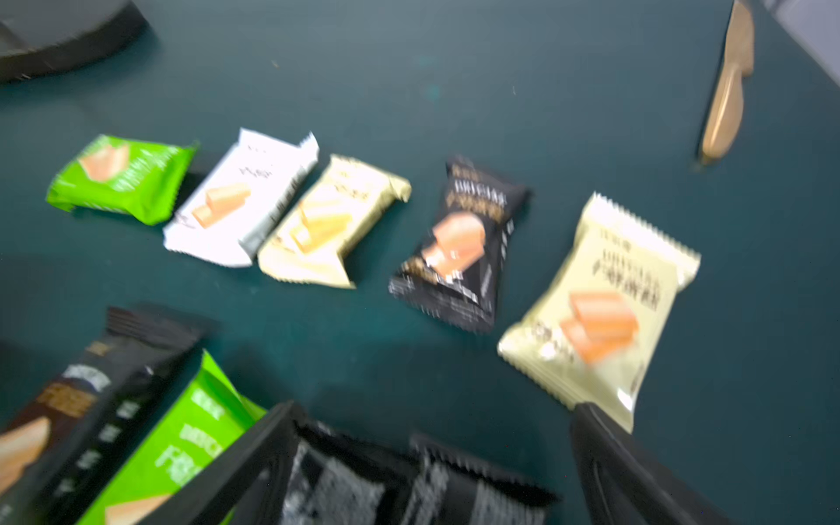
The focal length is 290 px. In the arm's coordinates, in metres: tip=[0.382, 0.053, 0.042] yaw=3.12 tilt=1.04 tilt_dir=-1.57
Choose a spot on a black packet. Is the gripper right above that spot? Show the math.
Black packet: at (408, 486)
Where the gripper would land: (427, 434)
Gap right in the picture ≈ -0.007 m
Gap up in the picture ≈ -0.015 m
Picture right, in the arm's axes = (cos(yaw), sin(yaw)) = (cos(3.12), sin(3.12)) = (-1.000, 0.022)
Picture up, in the arm's axes = (-sin(yaw), cos(yaw)) = (-0.022, -1.000)
Move = gap right × picture right + gap up × picture up = -0.007 × (-1.000, 0.022) + (-0.015) × (-0.022, -1.000) = (0.007, 0.015) m
Goal = tip + move = (0.382, 0.053) + (0.007, 0.015) = (0.389, 0.068) m
Distance to move = √(0.007² + 0.015²) = 0.017 m
Lined up (within 0.02 m)? 0.017 < 0.02, so yes
